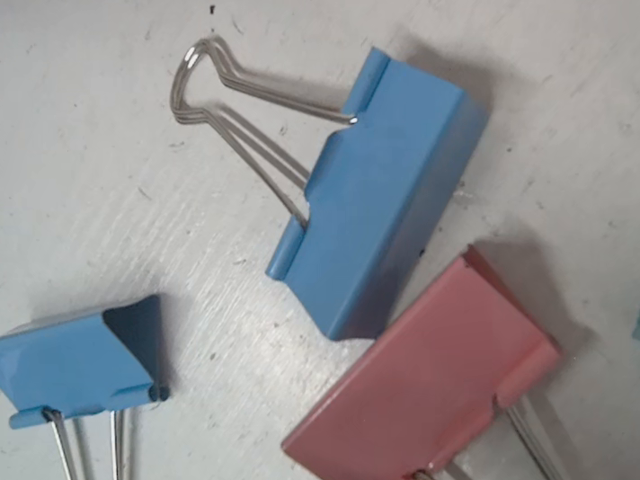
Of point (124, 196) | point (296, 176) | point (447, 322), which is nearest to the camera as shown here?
point (447, 322)

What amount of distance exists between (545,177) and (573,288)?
19 mm

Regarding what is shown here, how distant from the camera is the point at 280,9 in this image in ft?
0.45

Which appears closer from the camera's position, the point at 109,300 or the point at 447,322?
the point at 447,322

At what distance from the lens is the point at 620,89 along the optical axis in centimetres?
10.9

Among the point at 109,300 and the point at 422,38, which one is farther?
the point at 109,300

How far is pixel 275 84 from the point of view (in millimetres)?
138

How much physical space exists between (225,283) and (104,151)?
0.169ft

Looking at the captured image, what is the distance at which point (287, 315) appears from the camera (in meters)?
0.14

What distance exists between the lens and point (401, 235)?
4.39 inches

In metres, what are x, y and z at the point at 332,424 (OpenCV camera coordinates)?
(0.002, 0.032, 0.116)

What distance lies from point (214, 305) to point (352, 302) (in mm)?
45

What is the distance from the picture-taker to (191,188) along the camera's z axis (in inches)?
5.82

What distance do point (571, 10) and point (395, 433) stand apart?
8.0 cm

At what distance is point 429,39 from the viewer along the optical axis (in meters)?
0.12

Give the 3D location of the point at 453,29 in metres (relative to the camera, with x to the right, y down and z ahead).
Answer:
(0.027, -0.040, 0.121)

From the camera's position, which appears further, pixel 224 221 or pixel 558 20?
pixel 224 221

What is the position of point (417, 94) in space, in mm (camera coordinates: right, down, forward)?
(18, -25, 109)

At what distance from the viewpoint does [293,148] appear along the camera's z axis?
0.14m

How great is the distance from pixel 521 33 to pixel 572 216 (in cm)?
3.4

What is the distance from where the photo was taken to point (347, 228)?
0.12m

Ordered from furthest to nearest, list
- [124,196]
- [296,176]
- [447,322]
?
[124,196] → [296,176] → [447,322]

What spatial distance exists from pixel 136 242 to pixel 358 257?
0.229ft
